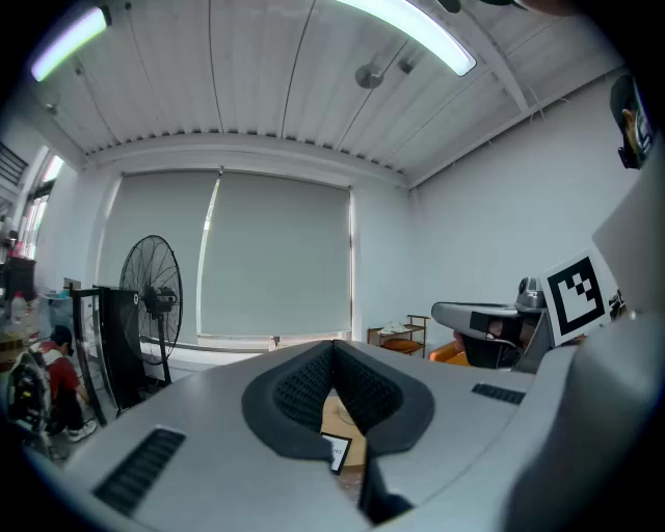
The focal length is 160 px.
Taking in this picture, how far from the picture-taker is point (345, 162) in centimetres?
224.6

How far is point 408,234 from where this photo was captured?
267.2 centimetres

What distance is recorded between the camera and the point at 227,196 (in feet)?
6.114

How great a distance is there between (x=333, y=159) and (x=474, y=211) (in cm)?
225.7

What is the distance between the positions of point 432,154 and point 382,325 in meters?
2.952

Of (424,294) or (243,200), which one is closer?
(243,200)

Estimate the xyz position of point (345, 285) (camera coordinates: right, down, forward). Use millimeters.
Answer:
(161, 331, 2305)

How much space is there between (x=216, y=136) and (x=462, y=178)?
3.749m

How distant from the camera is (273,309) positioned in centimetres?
189.4

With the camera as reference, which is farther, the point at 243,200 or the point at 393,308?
the point at 393,308

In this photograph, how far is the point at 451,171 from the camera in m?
2.076

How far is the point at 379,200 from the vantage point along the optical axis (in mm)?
2534

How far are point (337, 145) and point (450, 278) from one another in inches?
107.15

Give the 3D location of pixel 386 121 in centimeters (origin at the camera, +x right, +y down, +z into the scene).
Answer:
(68.7, -190.4, 162.7)

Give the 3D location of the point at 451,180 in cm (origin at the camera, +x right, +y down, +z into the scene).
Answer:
(194.7, -138.1, 209.1)

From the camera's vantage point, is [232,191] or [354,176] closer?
[232,191]

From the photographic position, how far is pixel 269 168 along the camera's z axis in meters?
2.039

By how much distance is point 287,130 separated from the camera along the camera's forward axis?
5.833 ft

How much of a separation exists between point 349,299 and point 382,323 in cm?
61.7

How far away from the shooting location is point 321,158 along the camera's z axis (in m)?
2.103

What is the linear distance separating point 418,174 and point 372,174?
942mm
